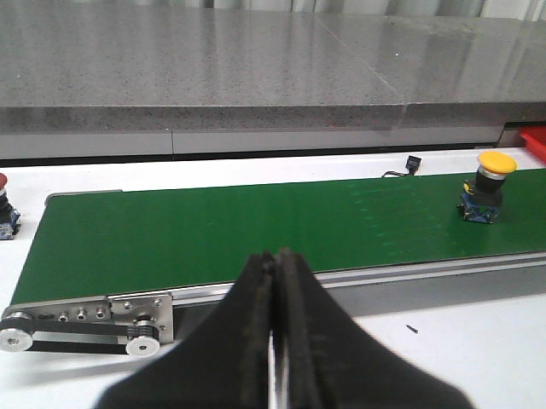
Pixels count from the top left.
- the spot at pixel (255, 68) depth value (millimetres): 770
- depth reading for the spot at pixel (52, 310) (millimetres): 345
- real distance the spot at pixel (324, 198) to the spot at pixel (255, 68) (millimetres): 368
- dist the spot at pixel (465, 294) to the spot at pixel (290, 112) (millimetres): 354
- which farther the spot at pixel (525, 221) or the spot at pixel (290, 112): spot at pixel (290, 112)
